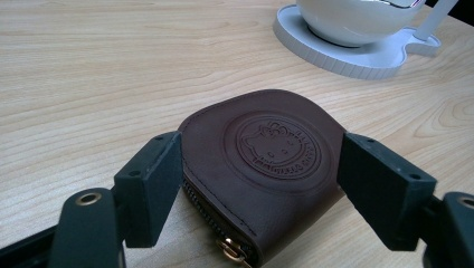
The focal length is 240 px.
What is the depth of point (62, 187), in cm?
12.7
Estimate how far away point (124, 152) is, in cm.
14.9
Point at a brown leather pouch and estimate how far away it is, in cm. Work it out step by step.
Pixel: (262, 140)
Edges: (227, 100), (307, 227)
Apparent span = sqrt((307 - 227)^2 + (227 - 100)^2) = 150 px
Actual span ≈ 8.8 cm
Depth = focal length * actual span / apparent span = 240 * 8.8 / 150 = 14.1 cm
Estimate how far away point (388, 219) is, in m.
0.073
